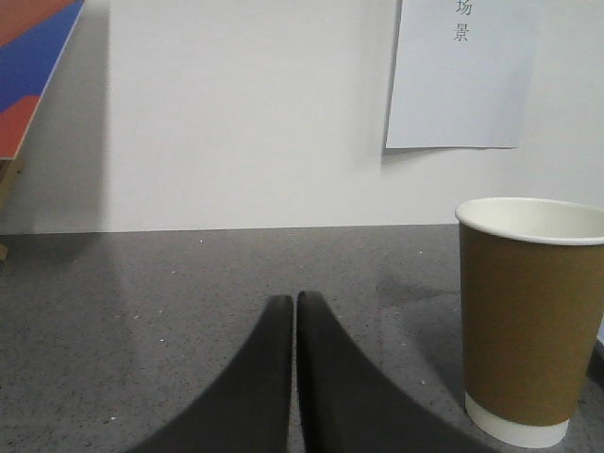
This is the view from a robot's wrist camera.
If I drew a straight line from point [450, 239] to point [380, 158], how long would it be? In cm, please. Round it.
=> roughly 15 centimetres
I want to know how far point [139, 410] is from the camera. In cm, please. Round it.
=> Around 29 centimetres.
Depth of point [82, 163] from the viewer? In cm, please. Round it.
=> Maybe 64 centimetres.
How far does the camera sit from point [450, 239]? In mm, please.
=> I'd estimate 630 millimetres.
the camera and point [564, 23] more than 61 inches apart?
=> Nope.
